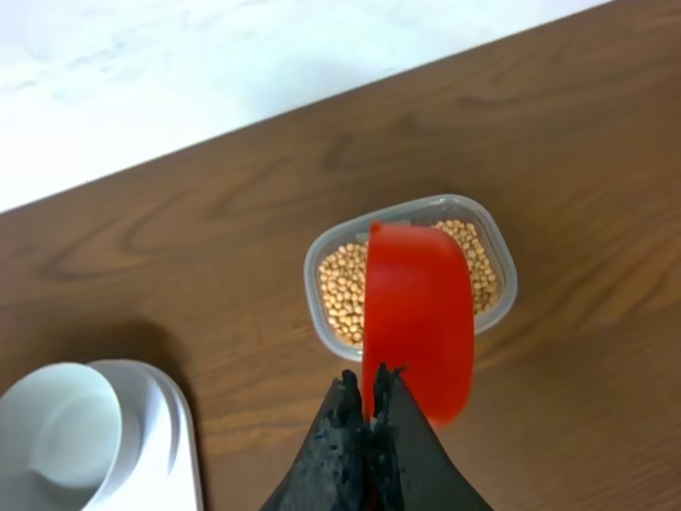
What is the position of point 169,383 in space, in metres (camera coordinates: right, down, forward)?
(-0.149, 0.112, 0.408)

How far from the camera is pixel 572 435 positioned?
1.167 ft

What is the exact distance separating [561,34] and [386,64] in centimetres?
22.0

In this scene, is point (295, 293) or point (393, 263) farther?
point (295, 293)

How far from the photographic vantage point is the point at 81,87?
45.3 cm

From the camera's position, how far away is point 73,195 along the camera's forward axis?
0.552 metres

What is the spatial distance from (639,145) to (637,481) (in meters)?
0.326

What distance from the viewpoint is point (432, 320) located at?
11.1 cm

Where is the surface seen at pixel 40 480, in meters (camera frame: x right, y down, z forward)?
(-0.238, 0.178, 0.371)

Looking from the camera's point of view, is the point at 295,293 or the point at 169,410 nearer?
the point at 169,410

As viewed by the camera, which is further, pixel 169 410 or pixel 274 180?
pixel 274 180

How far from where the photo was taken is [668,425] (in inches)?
13.63

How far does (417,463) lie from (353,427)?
0.016m

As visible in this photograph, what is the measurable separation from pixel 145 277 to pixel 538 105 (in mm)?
467

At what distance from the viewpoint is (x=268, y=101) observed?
0.536 meters

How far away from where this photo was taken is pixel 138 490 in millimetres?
357

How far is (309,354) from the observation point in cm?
41.9
